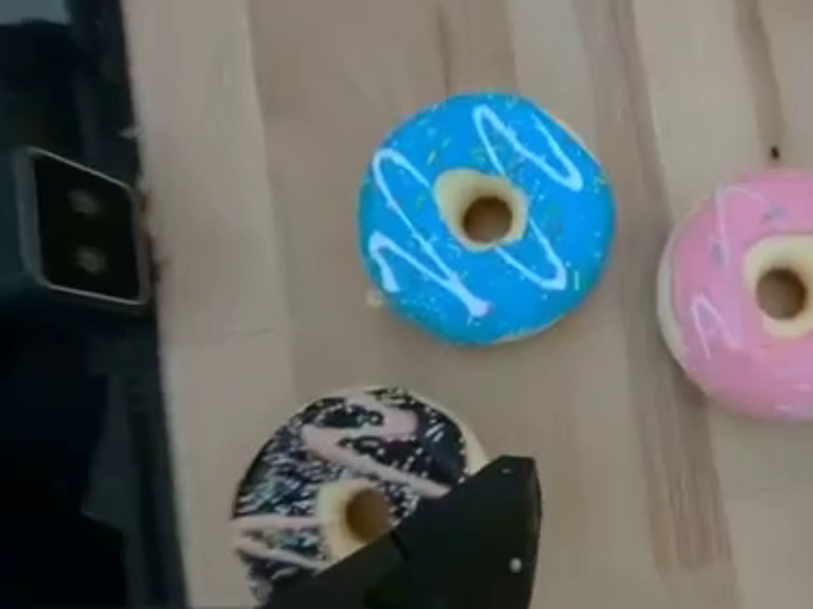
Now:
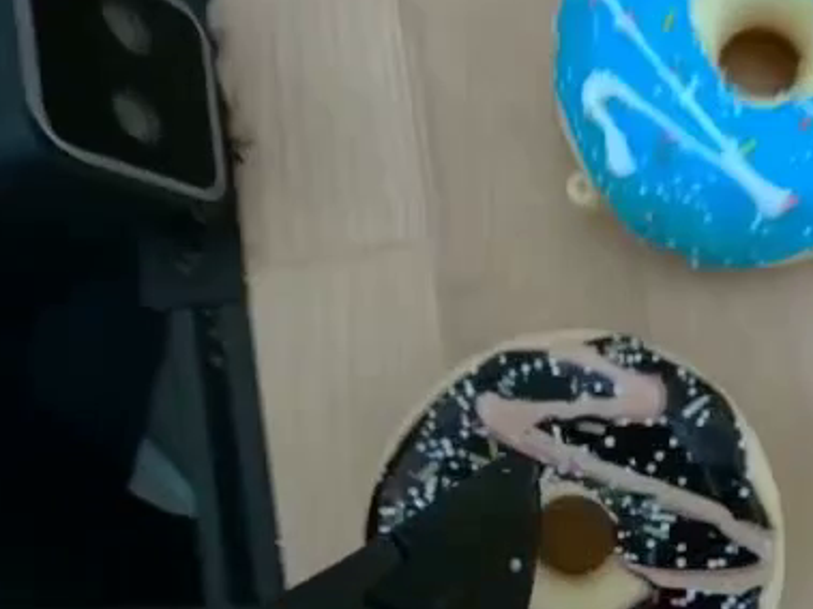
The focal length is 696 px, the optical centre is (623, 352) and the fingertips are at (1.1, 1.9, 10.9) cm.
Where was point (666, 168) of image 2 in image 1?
[416, 288]
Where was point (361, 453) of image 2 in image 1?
[235, 463]
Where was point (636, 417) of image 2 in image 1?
[396, 436]
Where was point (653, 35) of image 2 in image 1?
[408, 211]
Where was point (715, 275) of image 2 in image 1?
[464, 349]
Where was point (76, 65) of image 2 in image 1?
[57, 233]
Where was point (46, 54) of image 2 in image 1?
[42, 231]
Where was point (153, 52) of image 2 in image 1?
[101, 215]
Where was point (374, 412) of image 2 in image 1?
[247, 436]
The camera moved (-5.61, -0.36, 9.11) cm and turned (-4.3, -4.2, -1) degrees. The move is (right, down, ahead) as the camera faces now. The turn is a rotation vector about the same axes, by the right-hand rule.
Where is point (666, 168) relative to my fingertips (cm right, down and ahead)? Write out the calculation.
Match in image 1: (416, 288)
Lens distortion: small
Without the rotation = (416, 288) rotated by (4.3, 4.2, 1) degrees = (470, 233)
Parallax in x = 470 - 666 = -196 px
Pixels from centre = 470 - 623 = -153 px
Depth = (focal length * move right - pixels from centre * move ahead) / parallax = (696 * (-5.61) - (-153) * 9.11) / (-196) = (-3904.56 - (-1393.83)) / (-196) = -2510.73 / (-196) = 12.8 cm
Right of the camera = (x - centre x) * depth / focal length = (666 - 623) * 12.8 / 696 = 0.8 cm
Down from the camera = (y - centre y) * depth / focal length = (168 - 352) * 12.8 / 696 = -3.4 cm
Offset = (right, down, depth) - fingertips = (0.8, -3.4, 12.8) - (1.1, 1.9, 10.9) = (-0.3, -5.3, 1.9) cm
If I closed now, would that point be between the fingertips? no
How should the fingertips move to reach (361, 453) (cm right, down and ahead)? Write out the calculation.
Match in image 1: (235, 463)
Lens distortion: small
Without the rotation = (235, 463) rotated by (4.3, 4.2, 1) degrees = (301, 401)
Parallax in x = 301 - 361 = -60 px
Pixels from centre = 301 - 623 = -322 px
Depth = (focal length * move right - pixels from centre * move ahead) / parallax = (696 * (-5.61) - (-322) * 9.11) / (-60) = (-3904.56 - (-2933.42)) / (-60) = -971.14 / (-60) = 16.2 cm
Right of the camera = (x - centre x) * depth / focal length = (361 - 623) * 16.2 / 696 = -6.1 cm
Down from the camera = (y - centre y) * depth / focal length = (453 - 352) * 16.2 / 696 = 2.4 cm
Offset = (right, down, depth) - fingertips = (-6.1, 2.4, 16.2) - (1.1, 1.9, 10.9) = (-7.2, 0.5, 5.3) cm
If I closed now, would that point be between the fingertips? no
